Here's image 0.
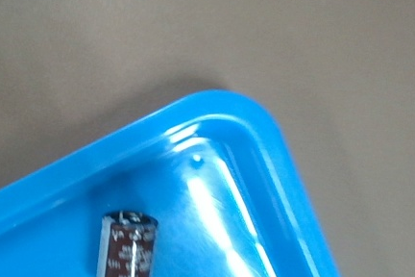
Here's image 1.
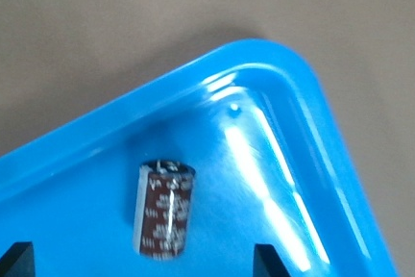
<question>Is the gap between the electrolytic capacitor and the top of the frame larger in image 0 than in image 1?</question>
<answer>Yes.</answer>
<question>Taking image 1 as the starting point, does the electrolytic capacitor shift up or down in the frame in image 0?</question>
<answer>Down.</answer>
